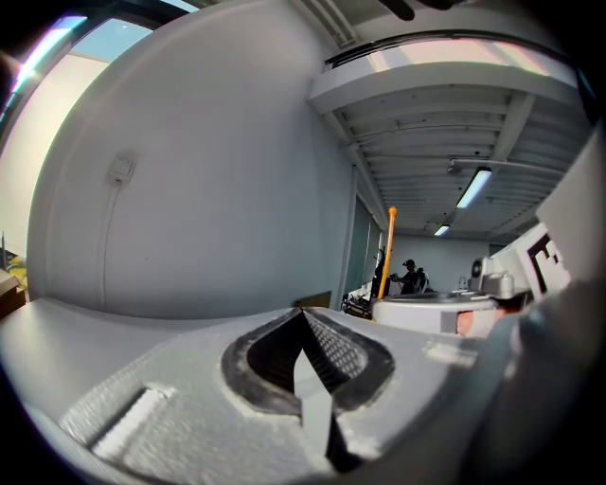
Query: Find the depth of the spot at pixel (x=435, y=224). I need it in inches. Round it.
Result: around 130 in
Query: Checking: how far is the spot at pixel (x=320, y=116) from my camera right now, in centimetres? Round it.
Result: around 111 cm
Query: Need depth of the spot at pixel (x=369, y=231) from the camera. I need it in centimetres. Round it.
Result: around 325 cm
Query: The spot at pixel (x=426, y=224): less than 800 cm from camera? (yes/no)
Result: yes
